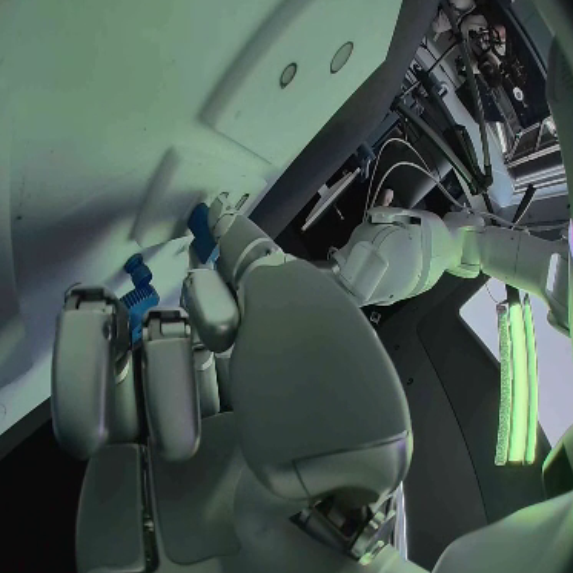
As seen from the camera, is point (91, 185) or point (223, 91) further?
point (223, 91)

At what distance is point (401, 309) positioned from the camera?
9.930ft

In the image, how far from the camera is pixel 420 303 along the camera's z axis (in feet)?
8.907

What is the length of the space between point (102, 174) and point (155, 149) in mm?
24

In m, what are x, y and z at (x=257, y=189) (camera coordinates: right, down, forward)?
(-0.027, -0.075, 0.190)

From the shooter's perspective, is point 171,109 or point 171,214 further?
point 171,214

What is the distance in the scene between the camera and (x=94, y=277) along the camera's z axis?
85 millimetres

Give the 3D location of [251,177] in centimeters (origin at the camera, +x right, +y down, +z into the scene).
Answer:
(-2.8, -7.2, 16.1)

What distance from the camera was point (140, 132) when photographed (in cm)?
5.6

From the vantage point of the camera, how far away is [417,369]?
2.010 meters

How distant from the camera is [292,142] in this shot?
17.5cm

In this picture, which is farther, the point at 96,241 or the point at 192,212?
the point at 192,212

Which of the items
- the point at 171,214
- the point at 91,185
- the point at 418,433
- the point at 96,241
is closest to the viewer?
the point at 91,185

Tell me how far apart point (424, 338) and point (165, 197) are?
2.787 m

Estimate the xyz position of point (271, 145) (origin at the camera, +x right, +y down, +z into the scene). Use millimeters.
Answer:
(-10, -88, 147)

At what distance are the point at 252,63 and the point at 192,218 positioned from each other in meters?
0.083

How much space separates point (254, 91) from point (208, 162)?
40mm

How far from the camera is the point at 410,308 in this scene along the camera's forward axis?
2850mm

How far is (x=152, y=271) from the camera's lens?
0.149 metres

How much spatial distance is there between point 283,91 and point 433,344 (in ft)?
8.571

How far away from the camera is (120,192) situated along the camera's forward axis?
67mm

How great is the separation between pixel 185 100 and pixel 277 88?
0.055m

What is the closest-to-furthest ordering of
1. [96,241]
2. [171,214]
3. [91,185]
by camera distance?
1. [91,185]
2. [96,241]
3. [171,214]
